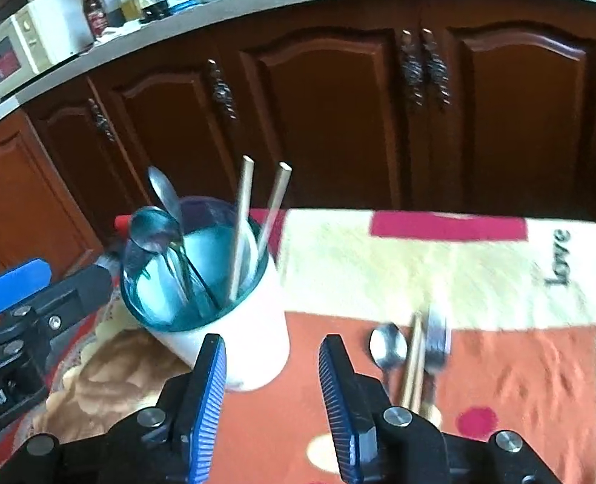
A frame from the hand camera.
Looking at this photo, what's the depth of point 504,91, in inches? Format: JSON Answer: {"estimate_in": 22.6}
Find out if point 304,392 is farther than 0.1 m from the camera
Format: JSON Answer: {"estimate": true}
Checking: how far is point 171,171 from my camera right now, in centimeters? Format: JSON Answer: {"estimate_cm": 96.9}
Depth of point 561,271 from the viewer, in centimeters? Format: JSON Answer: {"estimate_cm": 29.1}
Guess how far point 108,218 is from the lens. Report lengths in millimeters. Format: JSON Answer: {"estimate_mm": 1204}
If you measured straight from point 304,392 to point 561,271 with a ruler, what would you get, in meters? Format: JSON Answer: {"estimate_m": 0.267}
